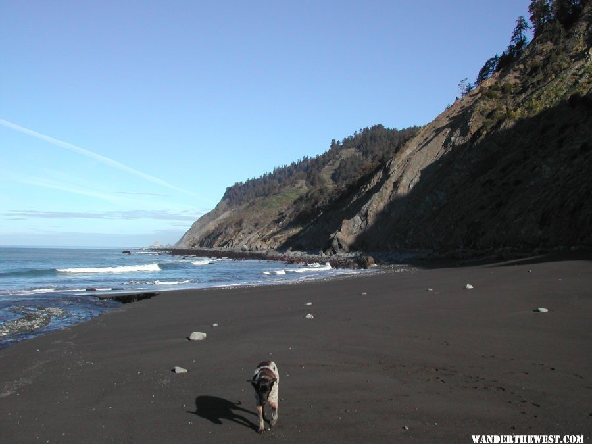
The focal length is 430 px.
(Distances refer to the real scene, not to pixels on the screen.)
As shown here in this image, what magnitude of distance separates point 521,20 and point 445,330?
66563mm

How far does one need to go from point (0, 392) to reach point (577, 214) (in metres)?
23.1

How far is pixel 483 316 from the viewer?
7.98 m

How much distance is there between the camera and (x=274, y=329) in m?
8.37

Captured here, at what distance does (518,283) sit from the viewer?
11.7 meters

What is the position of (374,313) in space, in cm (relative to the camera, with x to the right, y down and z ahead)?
(171, 199, 936)

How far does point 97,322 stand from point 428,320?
329 inches

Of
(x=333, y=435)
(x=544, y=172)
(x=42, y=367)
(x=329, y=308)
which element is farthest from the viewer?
(x=544, y=172)

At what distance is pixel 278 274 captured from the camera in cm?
3117

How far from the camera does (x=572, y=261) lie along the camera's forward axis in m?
14.8

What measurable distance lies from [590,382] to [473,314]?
3745 millimetres

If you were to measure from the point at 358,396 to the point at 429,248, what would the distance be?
1242 inches

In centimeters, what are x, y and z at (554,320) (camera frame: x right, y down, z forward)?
(432, 164, 721)

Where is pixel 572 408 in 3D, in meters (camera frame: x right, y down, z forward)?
(2.54, 1.71, 3.95)

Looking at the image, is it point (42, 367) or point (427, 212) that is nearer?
point (42, 367)

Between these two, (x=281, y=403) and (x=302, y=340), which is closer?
(x=281, y=403)

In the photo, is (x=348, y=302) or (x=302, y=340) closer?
(x=302, y=340)

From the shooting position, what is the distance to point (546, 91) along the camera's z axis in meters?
36.3

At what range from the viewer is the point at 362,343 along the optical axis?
676 centimetres

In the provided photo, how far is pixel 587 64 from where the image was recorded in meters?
34.3

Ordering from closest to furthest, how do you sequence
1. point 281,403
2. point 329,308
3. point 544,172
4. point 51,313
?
point 281,403 < point 329,308 < point 51,313 < point 544,172

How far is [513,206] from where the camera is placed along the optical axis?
26672 mm

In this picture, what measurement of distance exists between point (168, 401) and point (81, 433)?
94 cm
